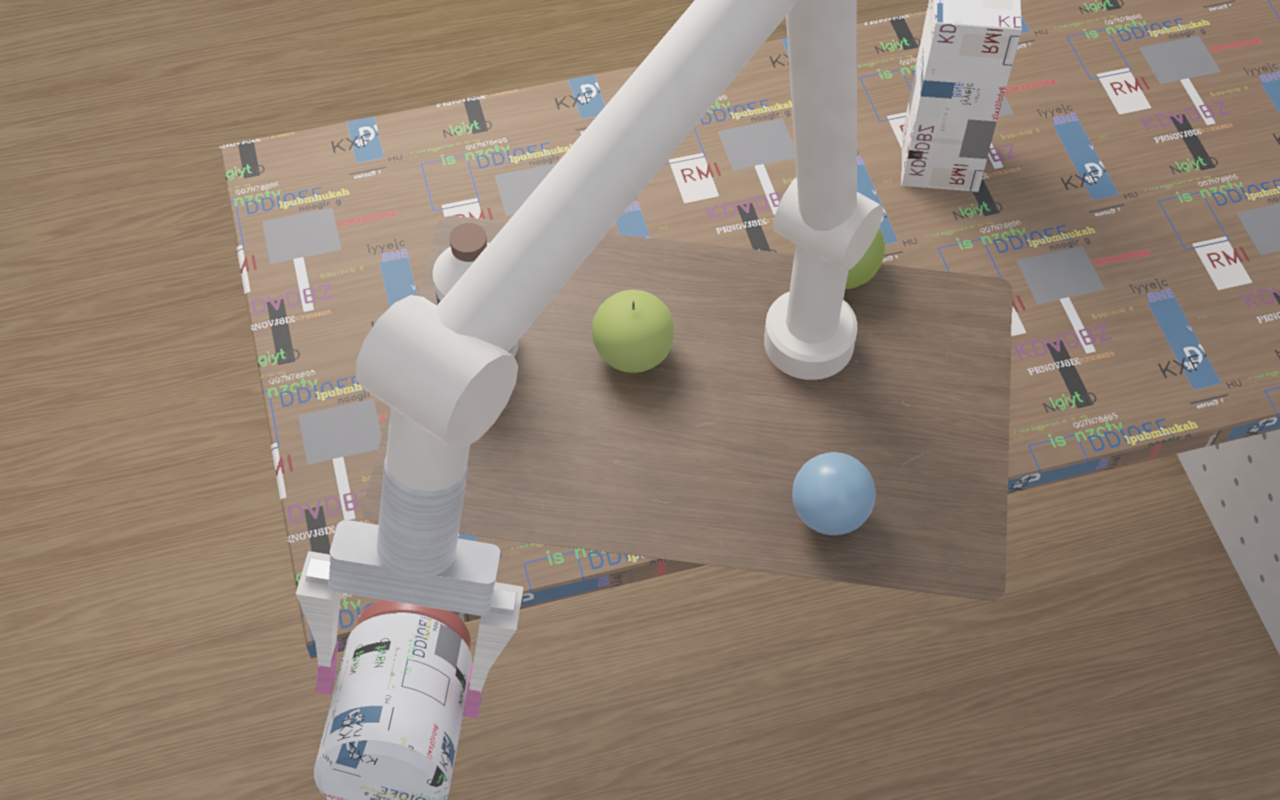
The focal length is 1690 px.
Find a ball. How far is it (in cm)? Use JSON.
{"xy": [833, 493], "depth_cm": 133.0}
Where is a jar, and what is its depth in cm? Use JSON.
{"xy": [396, 706], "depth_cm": 106.8}
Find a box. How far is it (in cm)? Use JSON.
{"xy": [958, 91], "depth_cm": 147.2}
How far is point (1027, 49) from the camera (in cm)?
168.2
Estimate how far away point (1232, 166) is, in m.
1.600
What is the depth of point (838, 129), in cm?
117.8
